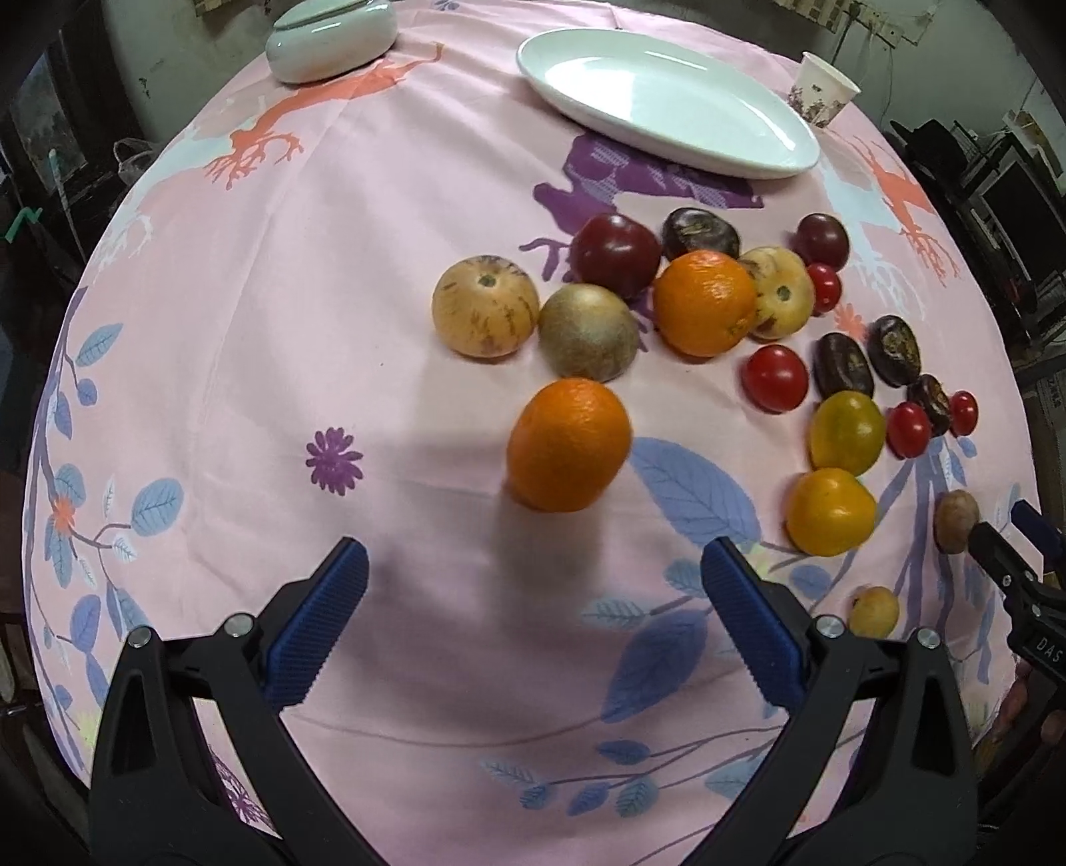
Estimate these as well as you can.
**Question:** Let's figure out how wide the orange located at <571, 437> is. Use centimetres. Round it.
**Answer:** 4

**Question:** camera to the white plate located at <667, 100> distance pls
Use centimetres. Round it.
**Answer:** 25

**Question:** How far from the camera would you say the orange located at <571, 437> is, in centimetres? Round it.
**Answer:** 12

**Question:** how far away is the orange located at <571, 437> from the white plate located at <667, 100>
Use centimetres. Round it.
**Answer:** 32

